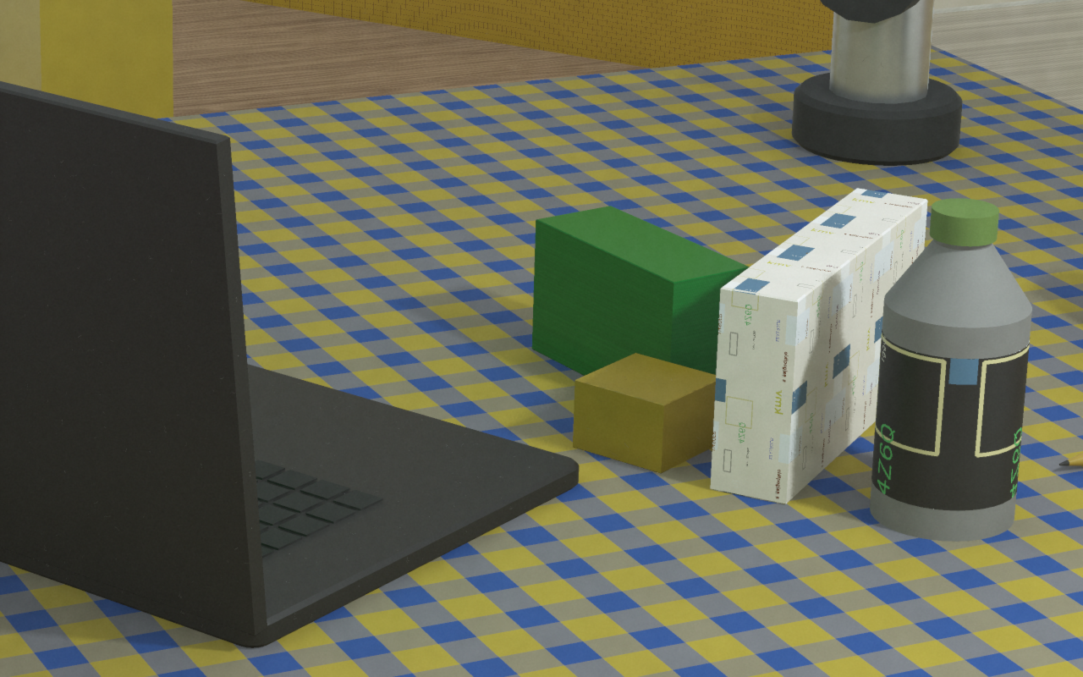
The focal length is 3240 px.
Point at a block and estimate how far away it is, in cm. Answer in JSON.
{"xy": [645, 412], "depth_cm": 152.3}
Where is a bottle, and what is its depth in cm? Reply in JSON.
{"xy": [952, 384], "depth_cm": 143.6}
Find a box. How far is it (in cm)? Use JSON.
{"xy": [807, 344], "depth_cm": 148.4}
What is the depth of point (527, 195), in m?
1.939
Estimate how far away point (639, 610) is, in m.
1.380
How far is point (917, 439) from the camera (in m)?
1.449
